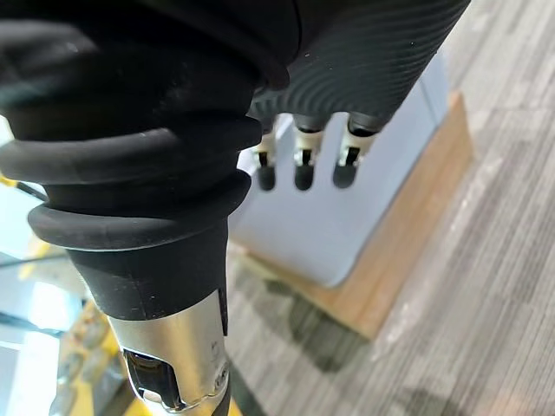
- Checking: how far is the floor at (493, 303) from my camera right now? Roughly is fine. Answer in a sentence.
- In this image, the depth of the floor at (493, 303) is roughly 17 inches.
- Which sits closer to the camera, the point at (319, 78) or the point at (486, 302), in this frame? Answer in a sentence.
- Between the point at (319, 78) and the point at (486, 302), the lens is nearest to the point at (319, 78).
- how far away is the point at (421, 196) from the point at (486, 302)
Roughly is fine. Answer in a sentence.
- The distance separating the point at (486, 302) and the point at (421, 196) is roughly 8 inches.
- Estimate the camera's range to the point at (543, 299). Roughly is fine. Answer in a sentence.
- The point at (543, 299) lies at roughly 16 inches from the camera.
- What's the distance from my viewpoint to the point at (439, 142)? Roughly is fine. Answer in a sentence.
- From where the picture was taken, the point at (439, 142) is about 17 inches away.
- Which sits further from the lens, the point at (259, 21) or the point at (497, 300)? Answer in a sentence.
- Of the pair the point at (497, 300) and the point at (259, 21), the one farther out is the point at (497, 300).
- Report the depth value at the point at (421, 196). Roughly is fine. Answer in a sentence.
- From where the picture was taken, the point at (421, 196) is about 18 inches away.
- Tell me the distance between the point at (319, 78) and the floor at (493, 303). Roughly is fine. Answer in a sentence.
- The real-world distance between the point at (319, 78) and the floor at (493, 303) is approximately 21 inches.
